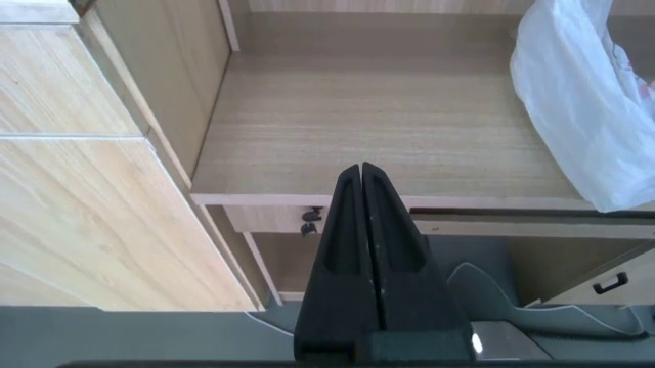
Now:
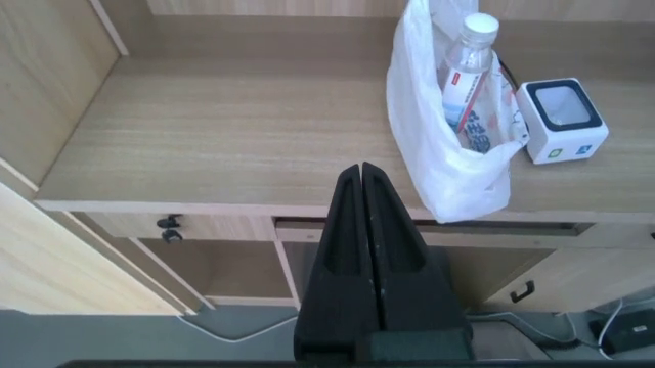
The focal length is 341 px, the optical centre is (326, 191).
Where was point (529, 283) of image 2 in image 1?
[621, 275]
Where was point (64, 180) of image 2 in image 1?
[215, 174]
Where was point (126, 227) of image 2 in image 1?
[256, 221]
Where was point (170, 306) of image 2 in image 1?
[249, 301]
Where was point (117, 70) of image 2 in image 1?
[232, 66]
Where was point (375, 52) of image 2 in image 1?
[481, 47]
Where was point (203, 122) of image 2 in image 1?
[334, 116]
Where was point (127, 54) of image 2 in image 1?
[238, 50]
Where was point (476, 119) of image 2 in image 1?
hidden
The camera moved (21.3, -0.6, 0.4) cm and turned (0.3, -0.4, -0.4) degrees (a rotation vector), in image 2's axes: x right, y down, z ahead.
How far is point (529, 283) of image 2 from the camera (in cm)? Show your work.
Same point in image 1: (621, 275)
Lens distortion: small
Corrected for the turn = (621, 275) rotated by (-0.3, 0.4, 0.4) degrees = (625, 279)
Disparity in x = 625 - 529 = 96 px
Pixels from centre = 625 - 326 = 299 px
Depth = (focal length * move right - pixels from centre * move ahead) / disparity = (341 * 21.3 - 299 * 0.4) / 96 = (7263.3 - 119.6) / 96 = 7143.7 / 96 = 74.4 cm
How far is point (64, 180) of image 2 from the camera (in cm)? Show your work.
Same point in image 1: (215, 174)
Lens distortion: small
Corrected for the turn = (215, 174) rotated by (-0.3, 0.4, 0.4) degrees = (218, 175)
Disparity in x = 218 - 64 = 154 px
Pixels from centre = 218 - 326 = -108 px
Depth = (focal length * move right - pixels from centre * move ahead) / disparity = (341 * 21.3 - (-108) * 0.4) / 154 = (7263.3 - (-43.2)) / 154 = 7306.5 / 154 = 47.4 cm
